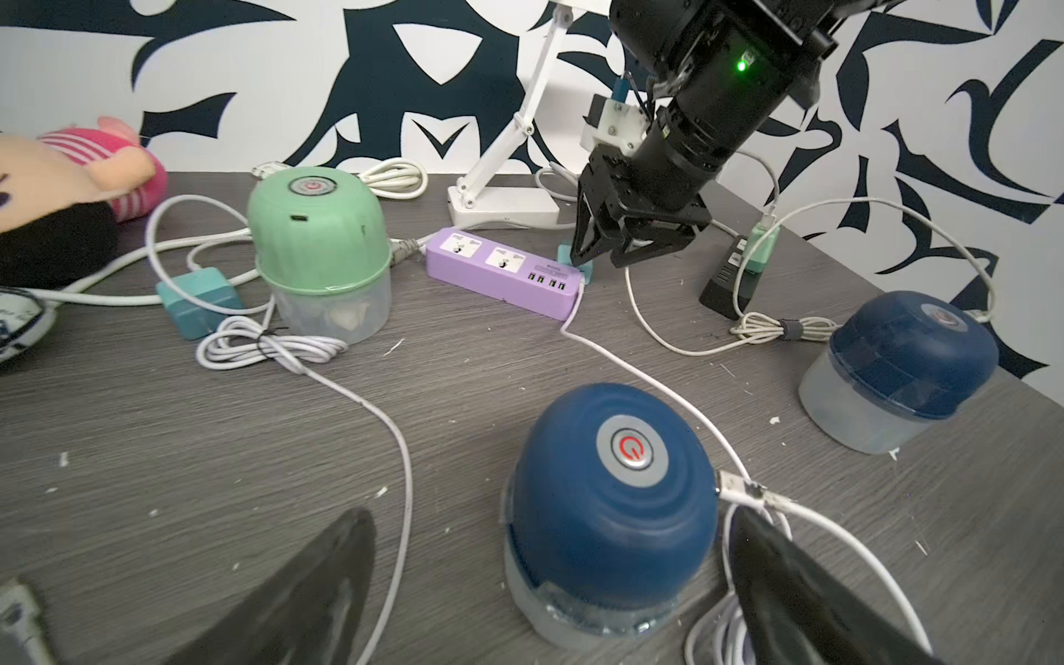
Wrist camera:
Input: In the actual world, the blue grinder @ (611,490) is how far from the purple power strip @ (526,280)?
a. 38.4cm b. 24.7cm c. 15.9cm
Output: b.
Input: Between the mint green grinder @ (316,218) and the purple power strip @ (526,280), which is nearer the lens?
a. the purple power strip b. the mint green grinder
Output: b.
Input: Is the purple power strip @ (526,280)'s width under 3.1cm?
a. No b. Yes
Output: a.
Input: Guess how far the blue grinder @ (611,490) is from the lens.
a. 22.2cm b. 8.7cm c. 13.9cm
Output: c.
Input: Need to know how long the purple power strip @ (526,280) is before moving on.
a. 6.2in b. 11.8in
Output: a.
